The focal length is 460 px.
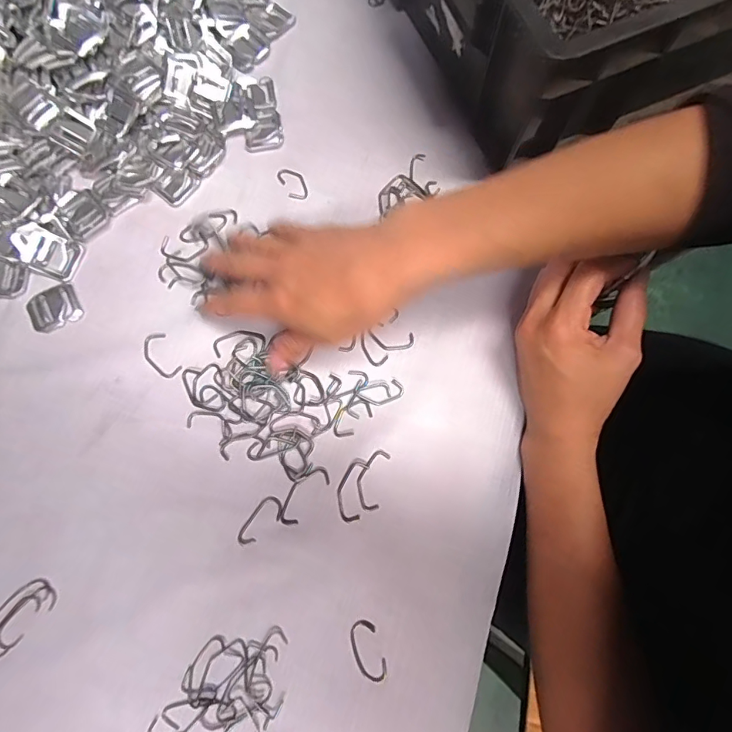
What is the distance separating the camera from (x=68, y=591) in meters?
0.296

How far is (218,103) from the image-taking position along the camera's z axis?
0.374 meters

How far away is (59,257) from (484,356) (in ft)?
1.052

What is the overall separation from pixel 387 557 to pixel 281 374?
0.143 m

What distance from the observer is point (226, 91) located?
0.378m

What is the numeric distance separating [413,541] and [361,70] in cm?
38.4

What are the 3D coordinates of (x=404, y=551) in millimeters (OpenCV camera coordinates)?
(25, 121, 302)

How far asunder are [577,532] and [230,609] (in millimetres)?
220

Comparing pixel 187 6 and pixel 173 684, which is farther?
pixel 187 6

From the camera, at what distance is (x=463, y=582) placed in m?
0.299

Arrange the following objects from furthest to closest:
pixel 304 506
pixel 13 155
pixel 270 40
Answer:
pixel 270 40, pixel 13 155, pixel 304 506

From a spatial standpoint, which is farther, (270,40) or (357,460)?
(270,40)

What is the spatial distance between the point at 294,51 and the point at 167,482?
0.370 meters

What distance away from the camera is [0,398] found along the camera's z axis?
12.59 inches

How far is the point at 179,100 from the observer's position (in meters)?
0.371

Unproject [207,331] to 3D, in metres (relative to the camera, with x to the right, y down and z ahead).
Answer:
(-0.116, -0.025, 0.336)

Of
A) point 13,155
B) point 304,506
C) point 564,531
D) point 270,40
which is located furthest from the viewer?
point 270,40

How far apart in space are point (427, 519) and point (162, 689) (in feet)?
0.632

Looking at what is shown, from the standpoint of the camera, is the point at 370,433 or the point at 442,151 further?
the point at 442,151

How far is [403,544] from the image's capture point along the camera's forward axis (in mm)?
303

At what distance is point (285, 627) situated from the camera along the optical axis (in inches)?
11.45

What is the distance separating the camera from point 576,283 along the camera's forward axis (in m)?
0.275

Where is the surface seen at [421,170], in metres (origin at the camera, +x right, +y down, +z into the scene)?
(0.045, -0.158, 0.373)
